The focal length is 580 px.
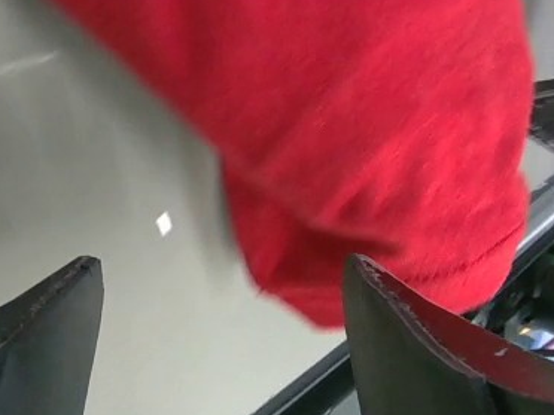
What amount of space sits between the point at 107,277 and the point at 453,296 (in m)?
0.12

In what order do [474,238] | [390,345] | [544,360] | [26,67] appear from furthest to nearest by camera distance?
[474,238] → [26,67] → [390,345] → [544,360]

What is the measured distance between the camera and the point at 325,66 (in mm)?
160

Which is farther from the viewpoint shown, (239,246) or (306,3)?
(239,246)

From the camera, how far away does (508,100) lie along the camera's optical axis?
19.9 centimetres

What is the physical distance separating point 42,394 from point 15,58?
8.4cm

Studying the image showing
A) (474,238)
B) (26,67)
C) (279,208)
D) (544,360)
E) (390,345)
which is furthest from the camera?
(474,238)

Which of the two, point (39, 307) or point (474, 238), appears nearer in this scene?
point (39, 307)

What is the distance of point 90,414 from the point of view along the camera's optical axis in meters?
0.20

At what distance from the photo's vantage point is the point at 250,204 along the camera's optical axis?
7.72 inches

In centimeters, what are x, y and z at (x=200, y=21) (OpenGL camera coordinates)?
(-1.9, 4.6, -14.2)

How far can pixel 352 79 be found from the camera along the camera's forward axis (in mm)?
164

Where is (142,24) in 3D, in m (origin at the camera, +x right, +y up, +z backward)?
(-0.033, 0.045, -0.138)

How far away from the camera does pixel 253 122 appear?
0.16m

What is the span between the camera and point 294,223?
19.6 centimetres

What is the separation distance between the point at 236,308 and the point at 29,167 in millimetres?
113

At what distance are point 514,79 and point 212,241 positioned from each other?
0.12 m

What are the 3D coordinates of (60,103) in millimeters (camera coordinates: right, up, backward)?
(-58, 28, -151)

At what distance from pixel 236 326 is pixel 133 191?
0.09 m

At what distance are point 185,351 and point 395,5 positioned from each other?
14.5cm

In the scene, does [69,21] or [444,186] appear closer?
[69,21]

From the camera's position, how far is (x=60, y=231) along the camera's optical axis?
16.5 centimetres

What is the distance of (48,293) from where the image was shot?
0.358ft
